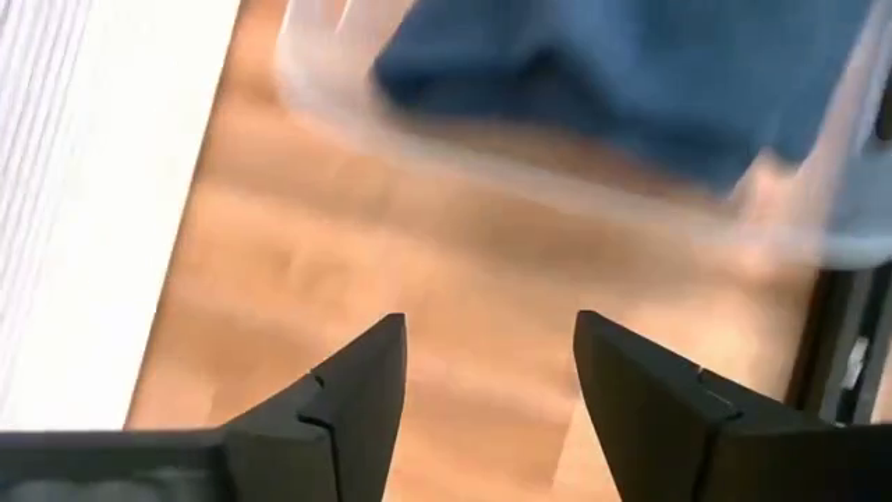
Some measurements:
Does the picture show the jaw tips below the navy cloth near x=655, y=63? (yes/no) Yes.
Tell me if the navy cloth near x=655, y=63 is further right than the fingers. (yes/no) yes
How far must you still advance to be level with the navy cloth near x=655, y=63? Looks like 8.1 cm.
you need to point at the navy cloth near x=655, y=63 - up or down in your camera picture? I'd say up.
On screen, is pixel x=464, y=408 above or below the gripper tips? Pixel x=464, y=408 appears below the gripper tips in the photo.
